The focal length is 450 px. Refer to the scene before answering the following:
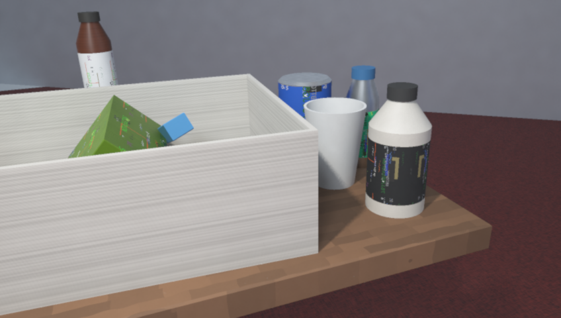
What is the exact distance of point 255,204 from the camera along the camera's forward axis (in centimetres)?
38.3

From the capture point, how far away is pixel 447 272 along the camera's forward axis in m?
1.50

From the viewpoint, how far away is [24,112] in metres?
0.54

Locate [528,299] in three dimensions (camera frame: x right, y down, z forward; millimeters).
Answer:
(752, 426, 1365)

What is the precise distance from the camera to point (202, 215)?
373 millimetres

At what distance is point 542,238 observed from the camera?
5.485 ft

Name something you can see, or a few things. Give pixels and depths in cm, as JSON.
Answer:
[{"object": "bottle", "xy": [94, 52], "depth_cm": 66.5}, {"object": "block", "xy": [176, 128], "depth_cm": 48.2}, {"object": "cup", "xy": [337, 138], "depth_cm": 51.1}]

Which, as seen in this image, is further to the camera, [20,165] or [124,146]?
[124,146]

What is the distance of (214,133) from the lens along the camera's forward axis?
61.7 centimetres

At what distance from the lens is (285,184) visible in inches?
15.13

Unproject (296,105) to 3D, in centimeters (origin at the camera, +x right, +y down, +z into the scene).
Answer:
(2.1, -7.1, 60.3)

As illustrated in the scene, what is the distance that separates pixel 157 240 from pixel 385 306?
1.14 meters

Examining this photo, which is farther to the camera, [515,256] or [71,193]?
[515,256]

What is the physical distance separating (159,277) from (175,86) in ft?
0.92

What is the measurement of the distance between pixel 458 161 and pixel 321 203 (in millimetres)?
2074

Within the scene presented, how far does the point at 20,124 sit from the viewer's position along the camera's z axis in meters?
0.54

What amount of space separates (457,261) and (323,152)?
1.23m
